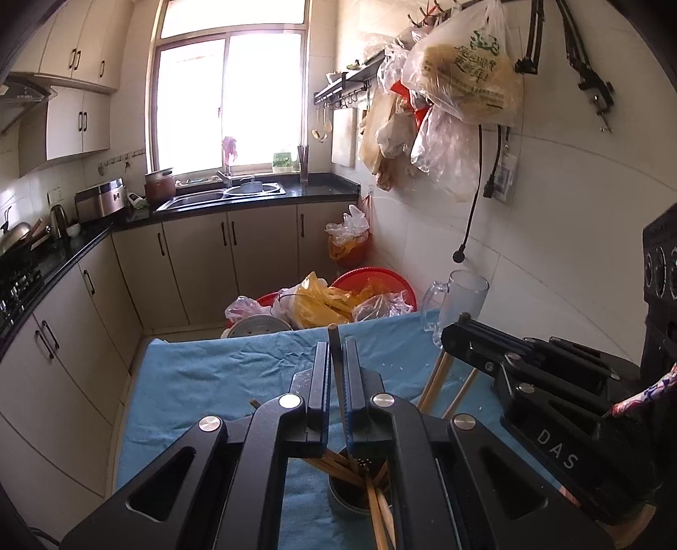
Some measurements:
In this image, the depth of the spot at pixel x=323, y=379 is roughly 9.1 cm.
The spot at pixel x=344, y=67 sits 122.1 cm from the camera.
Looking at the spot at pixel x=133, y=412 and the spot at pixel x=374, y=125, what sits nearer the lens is the spot at pixel x=133, y=412.
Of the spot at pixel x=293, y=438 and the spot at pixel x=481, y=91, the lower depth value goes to the spot at pixel x=293, y=438.
